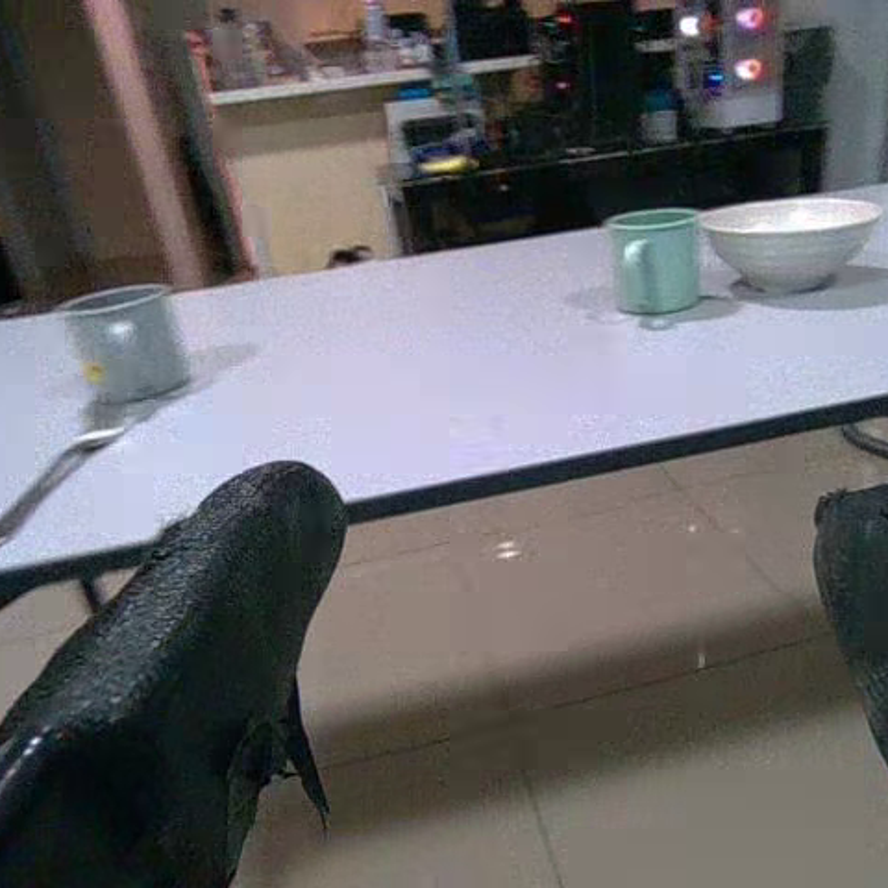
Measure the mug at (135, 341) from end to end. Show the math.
Physical size ≈ 7.7 cm
Endpoints: (79, 356), (176, 331)
Size in the image = sqrt((176 - 79)^2 + (356 - 331)^2) = 100 px
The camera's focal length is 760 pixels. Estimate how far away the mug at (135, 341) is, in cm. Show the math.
Depth = focal length * physical size / size in the image = 760 * 7.7 / 100 = 58.5 cm
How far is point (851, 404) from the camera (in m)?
0.462
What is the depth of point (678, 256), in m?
0.636
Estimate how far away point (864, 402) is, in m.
0.463
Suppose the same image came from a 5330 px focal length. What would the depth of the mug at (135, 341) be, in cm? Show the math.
Depth = focal length * physical size / size in the image = 5330 * 7.7 / 100 = 410.4 cm
